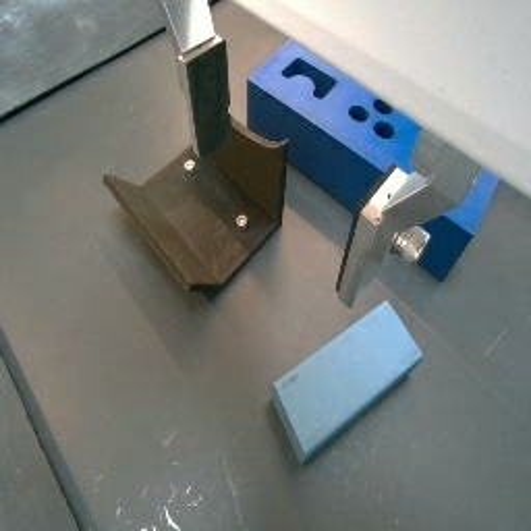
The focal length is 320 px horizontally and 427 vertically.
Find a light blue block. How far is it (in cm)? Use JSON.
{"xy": [318, 399], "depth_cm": 21.0}
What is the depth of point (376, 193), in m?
0.107
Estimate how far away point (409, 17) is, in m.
0.063
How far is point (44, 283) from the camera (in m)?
0.275
